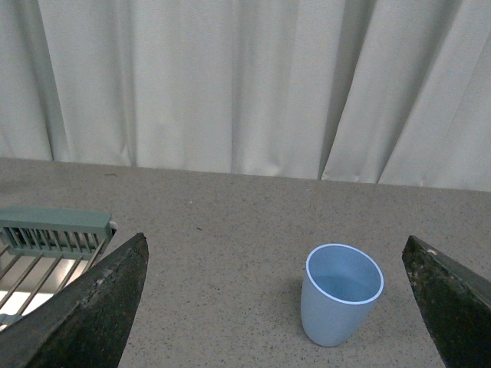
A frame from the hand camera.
Input: For my depth test, please say which of the pale green slatted rack at column 58, row 234 and the blue cup at column 343, row 280 is the farther object.
Output: pale green slatted rack
Input: How much distance lies between the pale green slatted rack at column 58, row 234 and the blue cup at column 343, row 280, point to point in centimetres?
Output: 43.0
Input: The blue cup at column 343, row 280 — how long is it in centimetres?
Output: 11.3
Input: Could you tell me whether the blue cup at column 343, row 280 would fit into a gap 11cm wide?
Output: yes
